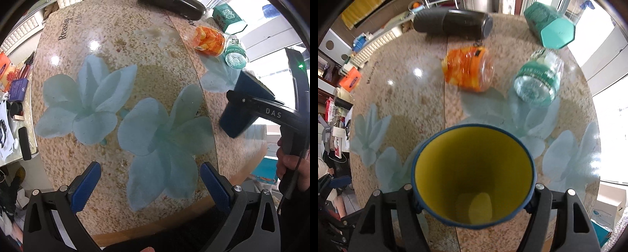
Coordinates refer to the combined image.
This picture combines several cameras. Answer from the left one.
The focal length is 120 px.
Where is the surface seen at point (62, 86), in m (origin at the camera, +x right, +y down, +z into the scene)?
(-0.149, -0.071, 0.147)

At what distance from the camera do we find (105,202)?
16.5cm

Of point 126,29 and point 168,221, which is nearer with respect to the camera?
point 126,29

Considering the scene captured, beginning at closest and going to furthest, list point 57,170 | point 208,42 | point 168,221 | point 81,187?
1. point 81,187
2. point 57,170
3. point 208,42
4. point 168,221

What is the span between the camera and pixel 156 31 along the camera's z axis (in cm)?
18.9

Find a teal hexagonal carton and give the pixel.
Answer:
[229, 18]

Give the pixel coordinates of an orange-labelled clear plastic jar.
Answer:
(210,42)

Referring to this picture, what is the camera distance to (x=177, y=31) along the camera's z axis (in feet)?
0.664

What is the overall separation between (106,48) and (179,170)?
0.255 metres

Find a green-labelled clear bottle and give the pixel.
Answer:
[235, 55]

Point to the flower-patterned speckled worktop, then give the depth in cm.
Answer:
(120, 64), 17.2 cm

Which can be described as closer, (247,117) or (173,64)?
(247,117)

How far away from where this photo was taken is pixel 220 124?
0.217m

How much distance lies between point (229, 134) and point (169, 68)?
6.74 inches

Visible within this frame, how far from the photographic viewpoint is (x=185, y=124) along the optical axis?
0.663ft

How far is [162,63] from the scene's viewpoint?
0.628ft

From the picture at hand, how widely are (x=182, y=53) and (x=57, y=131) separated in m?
0.272

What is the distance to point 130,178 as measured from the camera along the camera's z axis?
177 mm

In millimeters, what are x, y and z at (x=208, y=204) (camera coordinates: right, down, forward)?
(136, 183, 222)

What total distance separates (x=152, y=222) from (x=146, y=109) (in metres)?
0.219

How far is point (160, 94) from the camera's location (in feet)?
0.624
